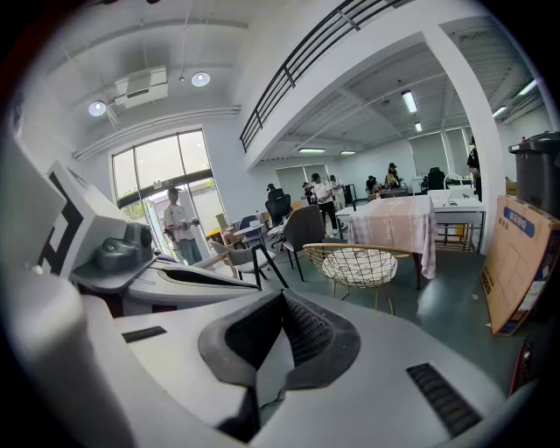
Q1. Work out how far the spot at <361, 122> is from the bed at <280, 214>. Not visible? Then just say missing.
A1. missing

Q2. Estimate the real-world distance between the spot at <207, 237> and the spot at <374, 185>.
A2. 6.48 m

